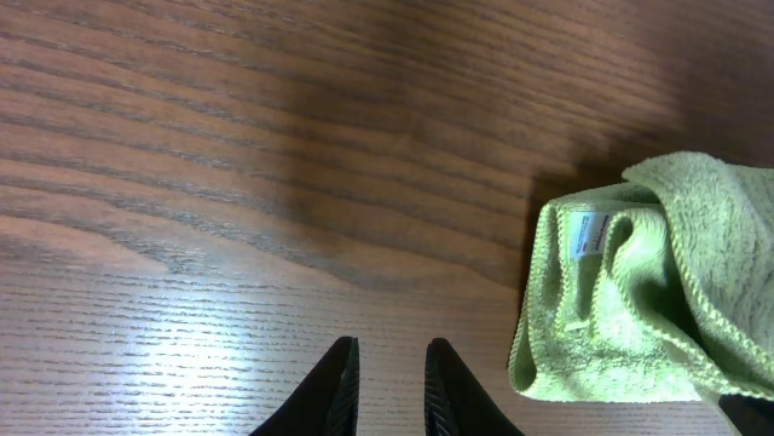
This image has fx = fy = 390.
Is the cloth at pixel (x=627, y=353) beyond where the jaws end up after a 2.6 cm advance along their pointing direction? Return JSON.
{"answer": true}
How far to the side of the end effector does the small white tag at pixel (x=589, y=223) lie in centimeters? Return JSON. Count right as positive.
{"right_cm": 8.3}
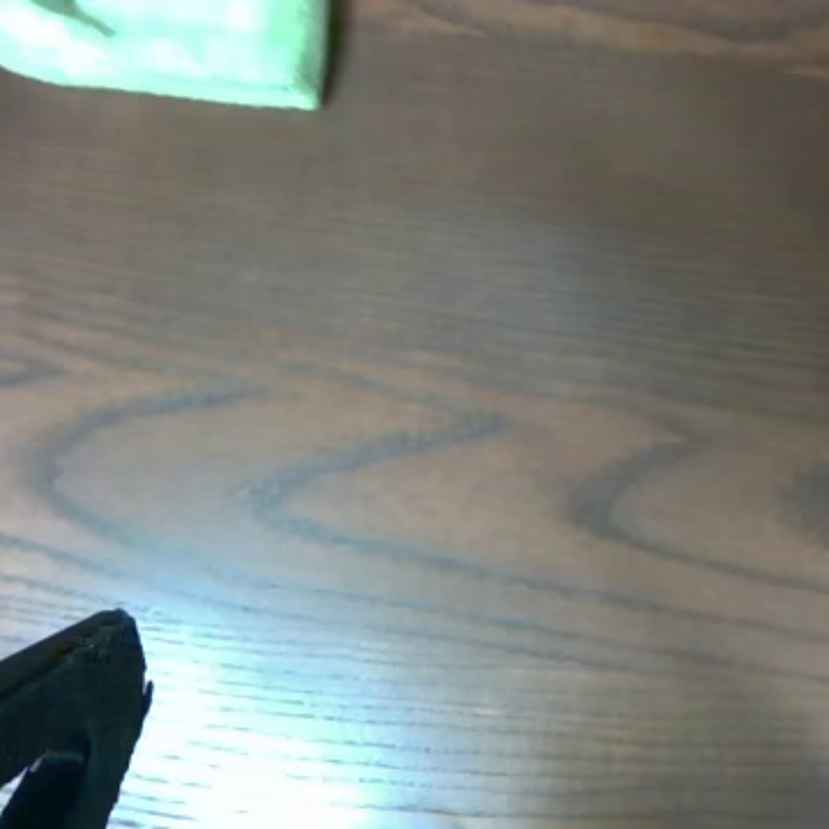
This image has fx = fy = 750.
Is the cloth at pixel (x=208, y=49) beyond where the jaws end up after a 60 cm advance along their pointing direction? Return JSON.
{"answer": false}
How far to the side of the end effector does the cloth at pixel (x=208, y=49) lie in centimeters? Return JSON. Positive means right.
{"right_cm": -13.6}
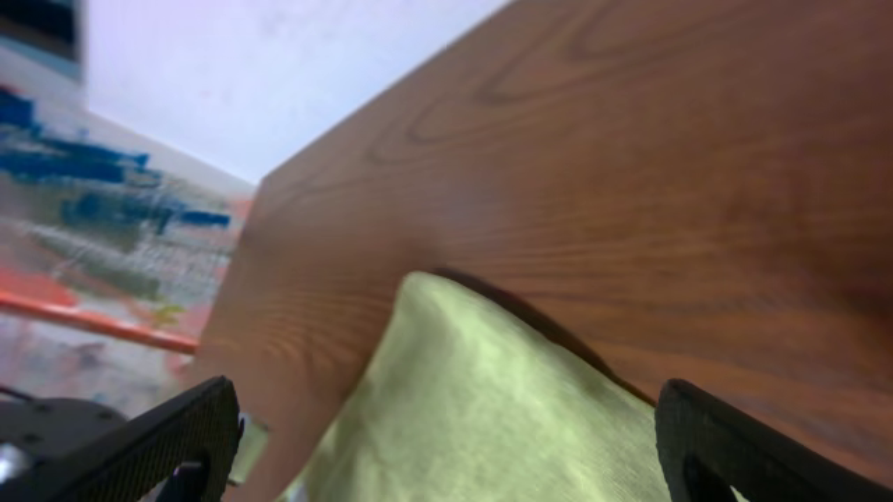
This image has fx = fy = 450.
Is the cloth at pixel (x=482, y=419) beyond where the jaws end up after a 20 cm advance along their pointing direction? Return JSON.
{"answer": false}
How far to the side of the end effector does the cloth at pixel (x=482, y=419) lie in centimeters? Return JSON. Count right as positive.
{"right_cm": 2.2}
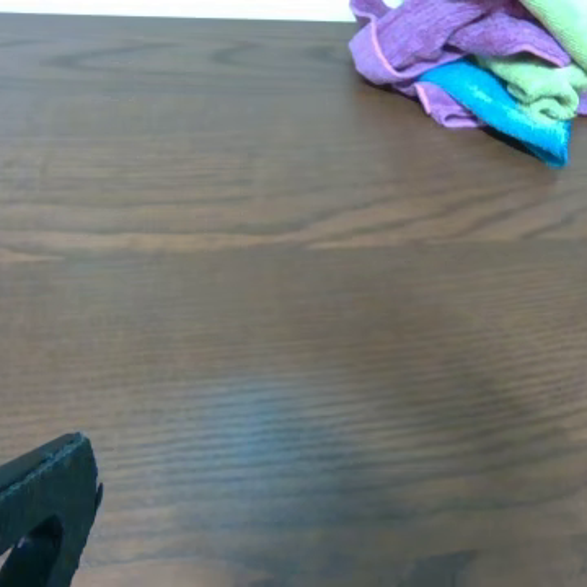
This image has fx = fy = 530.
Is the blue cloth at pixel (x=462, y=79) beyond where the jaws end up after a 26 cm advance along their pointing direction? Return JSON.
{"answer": true}
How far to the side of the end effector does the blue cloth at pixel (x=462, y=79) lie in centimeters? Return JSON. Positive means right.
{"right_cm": 8.9}
